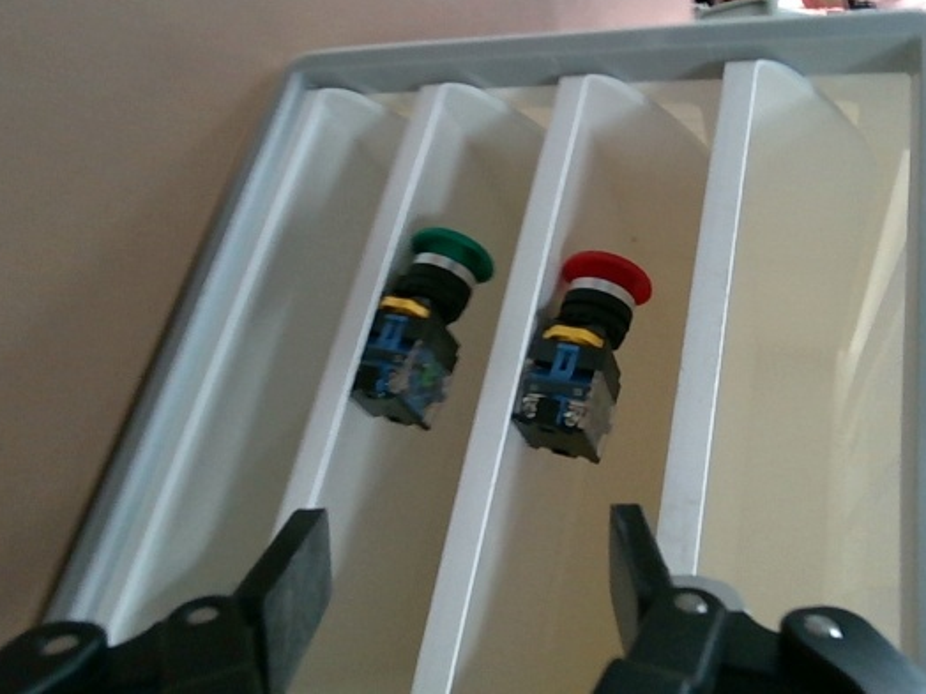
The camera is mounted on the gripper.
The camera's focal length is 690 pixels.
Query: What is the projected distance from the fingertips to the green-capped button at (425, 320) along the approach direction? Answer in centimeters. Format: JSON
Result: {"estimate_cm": 9.8}
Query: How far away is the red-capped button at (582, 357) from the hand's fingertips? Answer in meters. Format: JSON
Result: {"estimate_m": 0.098}
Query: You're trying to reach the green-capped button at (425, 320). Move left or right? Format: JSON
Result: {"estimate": "left"}
